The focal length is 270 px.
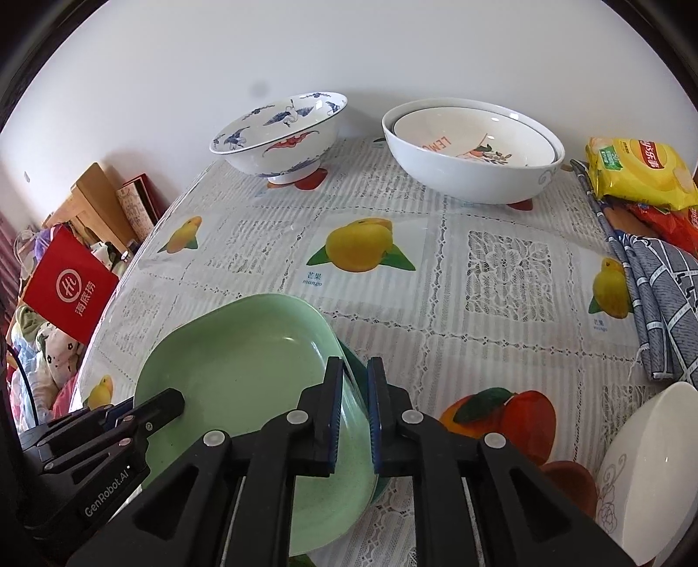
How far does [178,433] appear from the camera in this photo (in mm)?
135

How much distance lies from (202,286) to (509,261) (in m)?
0.287

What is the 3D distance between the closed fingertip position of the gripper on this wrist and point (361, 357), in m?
0.049

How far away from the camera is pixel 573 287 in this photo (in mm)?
174

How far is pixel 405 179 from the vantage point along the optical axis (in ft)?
0.924

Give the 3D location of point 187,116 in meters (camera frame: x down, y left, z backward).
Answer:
(-0.363, 0.336, -0.369)

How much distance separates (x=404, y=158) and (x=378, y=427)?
0.222 meters

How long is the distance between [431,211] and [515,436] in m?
0.206

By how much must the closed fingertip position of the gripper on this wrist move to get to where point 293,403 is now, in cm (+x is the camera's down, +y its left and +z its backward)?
(2.6, 3.7, -1.8)

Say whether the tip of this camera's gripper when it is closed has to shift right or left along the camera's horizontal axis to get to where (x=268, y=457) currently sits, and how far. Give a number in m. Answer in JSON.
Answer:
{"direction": "left", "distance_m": 0.023}

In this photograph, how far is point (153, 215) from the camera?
57.0 cm

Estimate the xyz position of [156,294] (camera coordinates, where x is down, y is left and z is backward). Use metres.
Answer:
(-0.003, 0.231, -0.251)

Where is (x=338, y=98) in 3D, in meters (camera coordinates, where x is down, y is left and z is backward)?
(-0.258, 0.021, -0.278)

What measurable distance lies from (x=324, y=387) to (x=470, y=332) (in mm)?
122

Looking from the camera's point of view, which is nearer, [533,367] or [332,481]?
[332,481]

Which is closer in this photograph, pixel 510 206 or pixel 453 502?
pixel 453 502

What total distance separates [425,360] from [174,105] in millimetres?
623

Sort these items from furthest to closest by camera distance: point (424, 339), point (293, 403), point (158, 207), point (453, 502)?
point (158, 207), point (424, 339), point (293, 403), point (453, 502)

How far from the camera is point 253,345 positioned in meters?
0.165

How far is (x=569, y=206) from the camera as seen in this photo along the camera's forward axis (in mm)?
224

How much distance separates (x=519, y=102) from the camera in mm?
248

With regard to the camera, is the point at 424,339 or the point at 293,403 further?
the point at 424,339

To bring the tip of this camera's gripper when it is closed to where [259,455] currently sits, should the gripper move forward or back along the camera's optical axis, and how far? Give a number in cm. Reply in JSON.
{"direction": "back", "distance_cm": 7.2}

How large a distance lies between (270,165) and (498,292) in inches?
10.06

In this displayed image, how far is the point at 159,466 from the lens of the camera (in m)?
0.108

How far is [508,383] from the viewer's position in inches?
5.88

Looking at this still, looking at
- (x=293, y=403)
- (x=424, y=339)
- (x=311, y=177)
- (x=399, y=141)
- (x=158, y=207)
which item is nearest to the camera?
(x=293, y=403)
